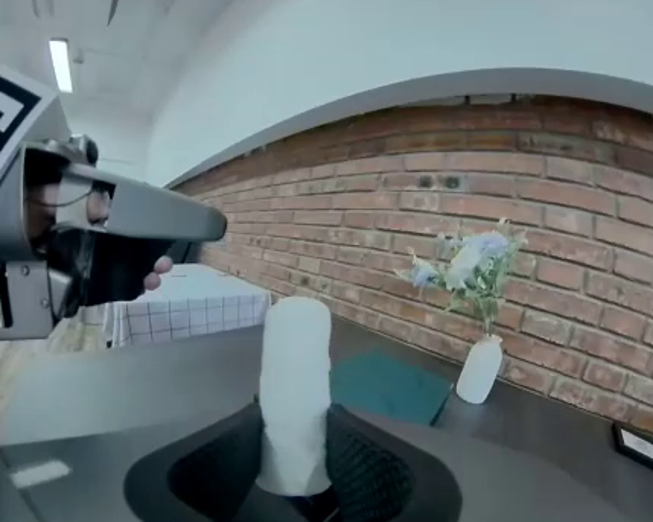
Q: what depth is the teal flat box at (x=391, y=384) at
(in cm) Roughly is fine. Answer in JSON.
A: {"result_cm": 27}
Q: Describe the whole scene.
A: A black gripper holds a white, rounded object above a dark grey surface, with a flat teal item and a white vase of pale flowers beyond it. A brick wall runs along the right side beneath a white upper wall. On the left, a hand is on a grey device, with a cloth-covered table behind it.
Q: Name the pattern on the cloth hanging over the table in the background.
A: A checked grid of thin dark lines on white
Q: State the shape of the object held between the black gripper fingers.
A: It is a tall, roughly cylindrical object with a rounded top.
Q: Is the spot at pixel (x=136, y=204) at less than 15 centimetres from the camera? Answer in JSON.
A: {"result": true}
